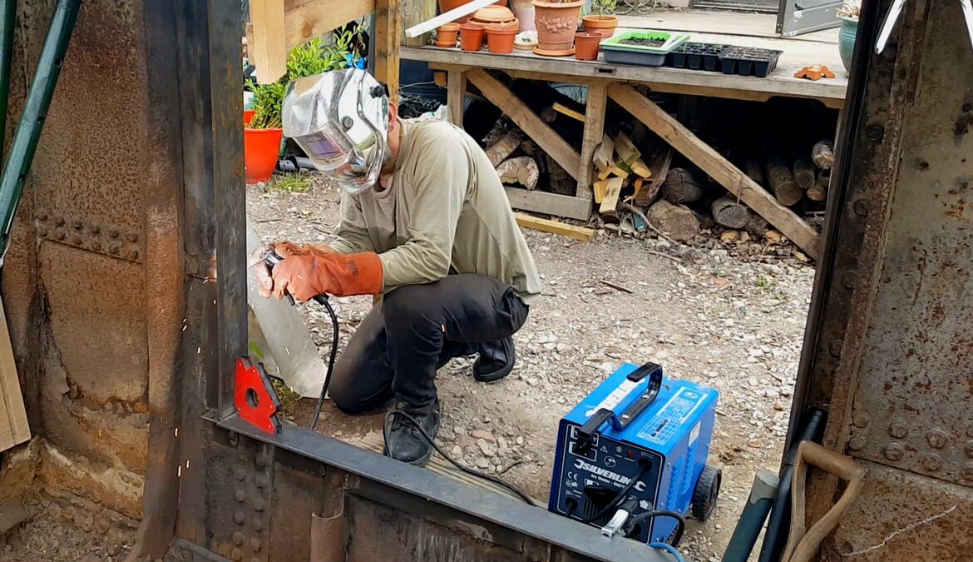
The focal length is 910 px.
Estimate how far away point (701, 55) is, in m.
5.36
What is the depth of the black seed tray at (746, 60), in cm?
523.0
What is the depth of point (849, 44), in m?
5.09
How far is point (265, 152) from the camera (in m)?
6.25
